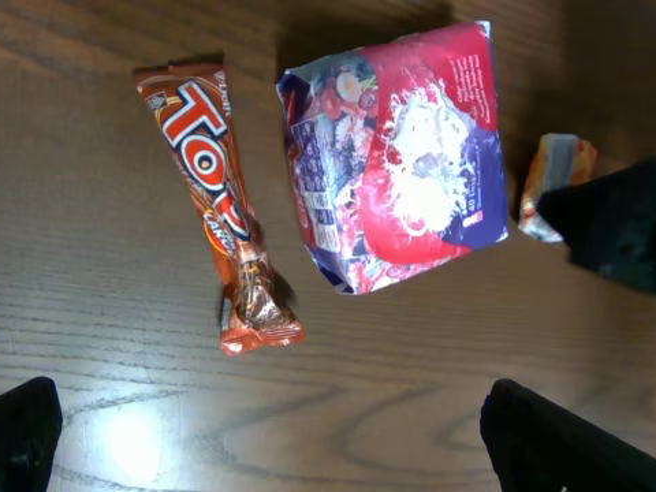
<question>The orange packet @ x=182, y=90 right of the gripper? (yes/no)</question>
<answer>No</answer>
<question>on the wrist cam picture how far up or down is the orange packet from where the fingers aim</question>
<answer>4.3 centimeters up</answer>
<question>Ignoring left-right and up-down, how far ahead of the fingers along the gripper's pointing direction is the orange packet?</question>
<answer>17.6 centimeters</answer>
